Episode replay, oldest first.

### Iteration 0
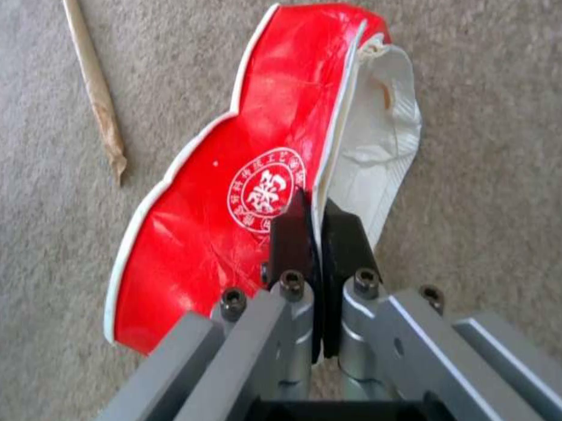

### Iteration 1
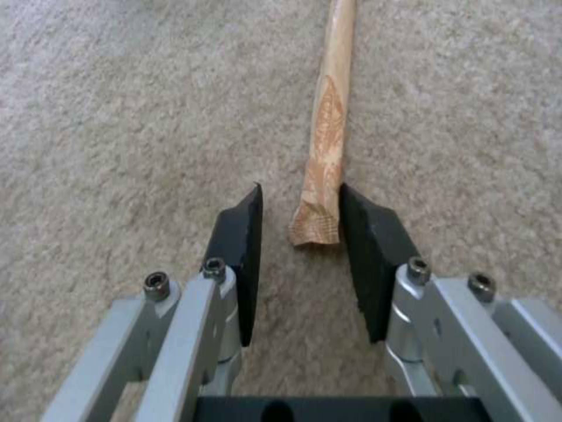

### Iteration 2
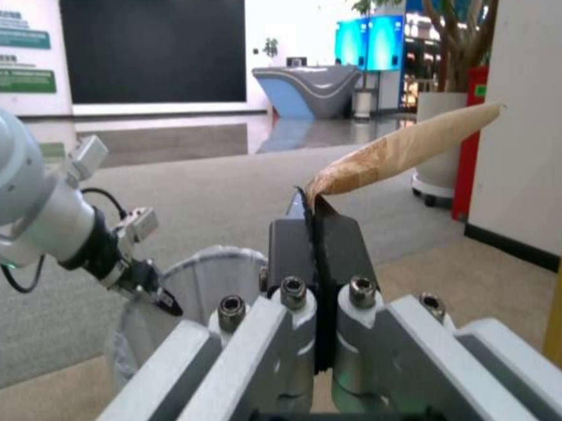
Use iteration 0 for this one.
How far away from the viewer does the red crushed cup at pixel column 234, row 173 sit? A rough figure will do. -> 15 cm
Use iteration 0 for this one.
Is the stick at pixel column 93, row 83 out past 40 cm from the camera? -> no
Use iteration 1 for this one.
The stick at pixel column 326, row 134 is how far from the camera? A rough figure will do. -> 13 cm
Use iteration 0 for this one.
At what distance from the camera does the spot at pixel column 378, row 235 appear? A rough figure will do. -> 14 cm
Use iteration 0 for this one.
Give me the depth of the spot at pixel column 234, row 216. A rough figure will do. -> 14 cm
